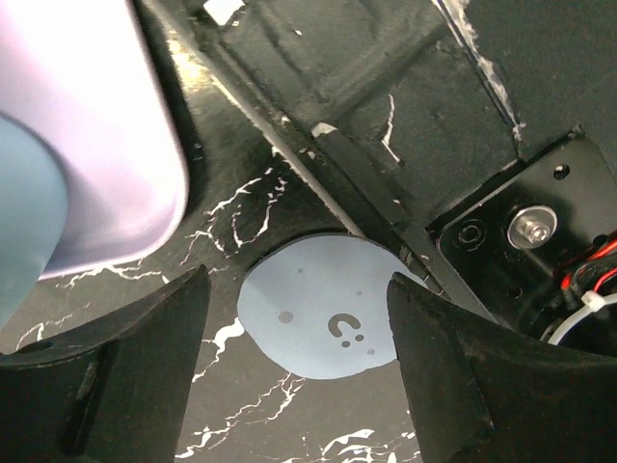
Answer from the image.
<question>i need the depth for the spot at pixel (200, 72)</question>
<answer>The camera is 5.2 in from the spot at pixel (200, 72).</answer>
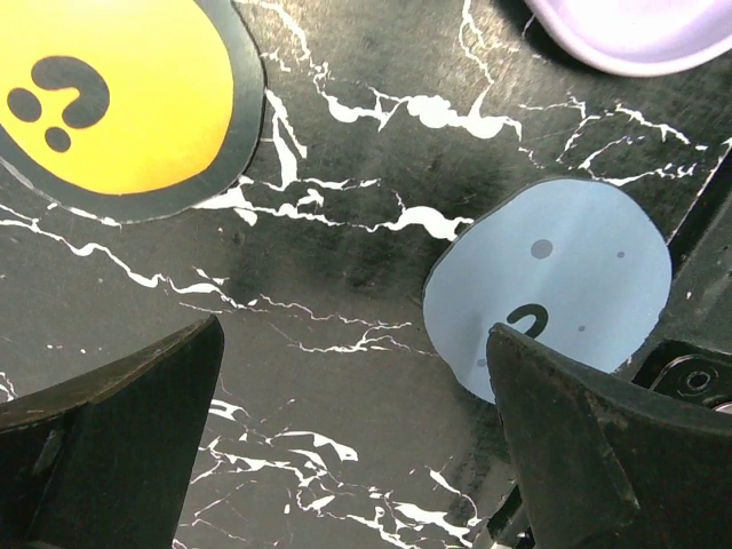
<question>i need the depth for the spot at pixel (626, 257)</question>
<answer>The camera is 5.8 in from the spot at pixel (626, 257).</answer>
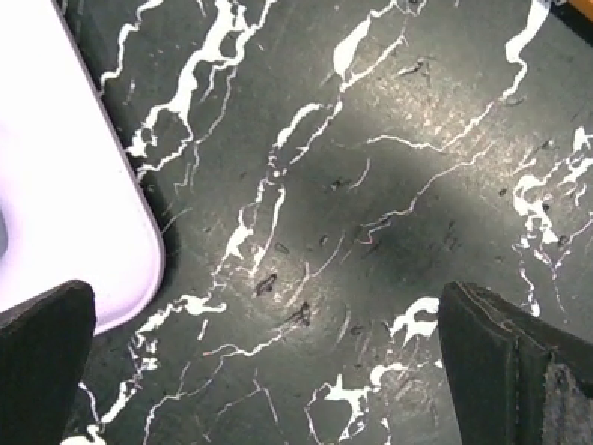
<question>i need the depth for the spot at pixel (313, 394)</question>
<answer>The camera is 11.1 in from the spot at pixel (313, 394).</answer>
